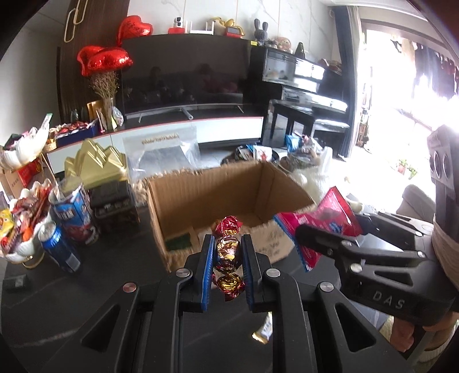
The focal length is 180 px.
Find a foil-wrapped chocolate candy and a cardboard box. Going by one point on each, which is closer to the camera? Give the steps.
Foil-wrapped chocolate candy: at (228, 262), depth ≈ 10.9 cm
Cardboard box: at (185, 201), depth ≈ 32.4 cm
Comparison: 10.9 < 32.4
Closer to the camera: foil-wrapped chocolate candy
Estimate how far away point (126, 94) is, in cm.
115.7
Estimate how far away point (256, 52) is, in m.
1.302
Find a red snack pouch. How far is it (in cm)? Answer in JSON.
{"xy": [333, 215], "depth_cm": 13.7}
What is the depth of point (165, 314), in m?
0.052
